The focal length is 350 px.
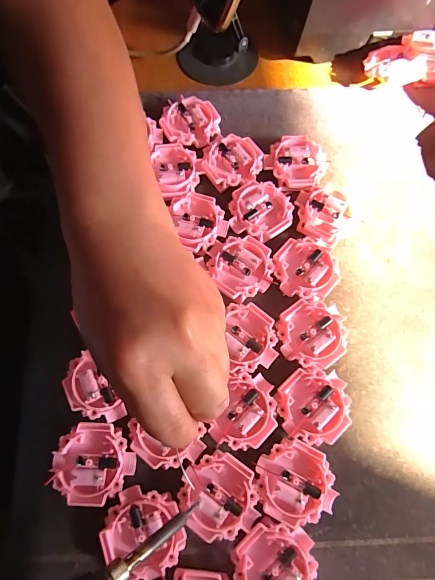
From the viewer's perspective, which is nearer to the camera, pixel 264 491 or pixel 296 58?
pixel 264 491

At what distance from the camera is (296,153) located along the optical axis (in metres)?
0.325

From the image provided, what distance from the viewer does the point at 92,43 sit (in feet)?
0.705

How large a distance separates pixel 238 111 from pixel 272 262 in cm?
16.7

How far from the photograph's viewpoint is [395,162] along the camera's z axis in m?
0.347

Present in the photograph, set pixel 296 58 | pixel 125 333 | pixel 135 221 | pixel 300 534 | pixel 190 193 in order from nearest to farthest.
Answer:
1. pixel 125 333
2. pixel 135 221
3. pixel 300 534
4. pixel 190 193
5. pixel 296 58

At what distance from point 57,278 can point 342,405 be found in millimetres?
330

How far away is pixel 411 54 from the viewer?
361 mm

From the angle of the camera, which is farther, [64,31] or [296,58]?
[296,58]

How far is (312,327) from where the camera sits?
269mm

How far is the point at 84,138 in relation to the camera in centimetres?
19.9

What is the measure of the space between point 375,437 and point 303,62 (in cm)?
37.5

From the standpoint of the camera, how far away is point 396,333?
11.22 inches

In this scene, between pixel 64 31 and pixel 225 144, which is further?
pixel 225 144

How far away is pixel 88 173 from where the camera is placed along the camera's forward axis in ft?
0.633

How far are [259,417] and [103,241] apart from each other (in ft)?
0.519

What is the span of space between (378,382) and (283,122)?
0.258 m

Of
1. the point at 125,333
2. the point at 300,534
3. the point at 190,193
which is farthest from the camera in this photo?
the point at 190,193

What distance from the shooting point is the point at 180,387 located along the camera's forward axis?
16.2 cm

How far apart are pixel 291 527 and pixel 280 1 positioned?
0.479 m

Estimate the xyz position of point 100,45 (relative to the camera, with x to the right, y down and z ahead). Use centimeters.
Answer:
(-7.0, -14.3, 21.8)

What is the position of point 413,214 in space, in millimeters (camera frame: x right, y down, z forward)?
(176, -67, 328)

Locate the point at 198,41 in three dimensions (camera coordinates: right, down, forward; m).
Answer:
(-0.021, -0.258, 0.390)
